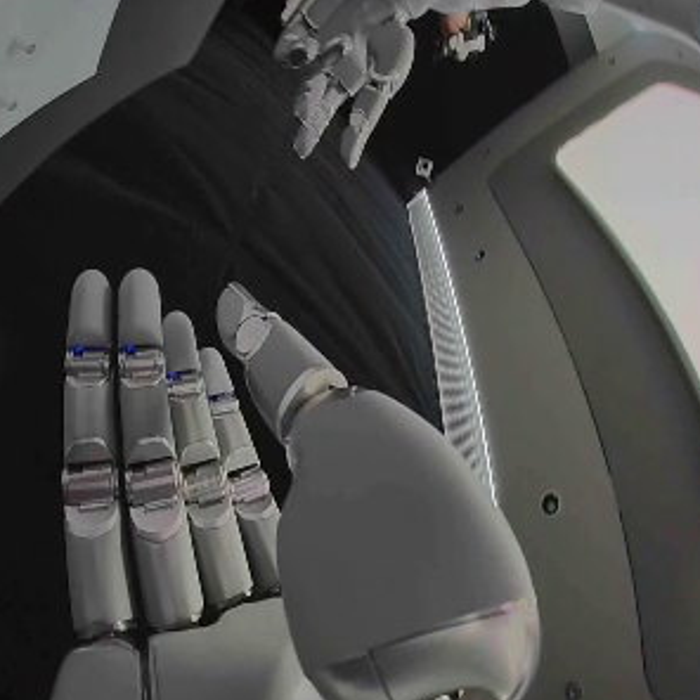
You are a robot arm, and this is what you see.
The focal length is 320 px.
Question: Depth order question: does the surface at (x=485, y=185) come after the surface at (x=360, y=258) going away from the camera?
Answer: Yes

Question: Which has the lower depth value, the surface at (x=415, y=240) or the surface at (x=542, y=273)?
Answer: surface at (x=542, y=273)

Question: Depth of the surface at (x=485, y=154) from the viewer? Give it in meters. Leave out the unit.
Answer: 2.76

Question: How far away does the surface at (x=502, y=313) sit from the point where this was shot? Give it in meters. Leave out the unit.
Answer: 1.85

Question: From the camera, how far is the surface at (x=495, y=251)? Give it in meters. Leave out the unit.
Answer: 2.13

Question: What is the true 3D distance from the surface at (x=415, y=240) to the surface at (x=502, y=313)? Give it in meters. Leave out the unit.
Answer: 1.26

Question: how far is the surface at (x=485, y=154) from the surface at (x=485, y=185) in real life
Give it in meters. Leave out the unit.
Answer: 0.43

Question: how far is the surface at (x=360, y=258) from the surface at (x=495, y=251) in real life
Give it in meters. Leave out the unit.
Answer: 1.11

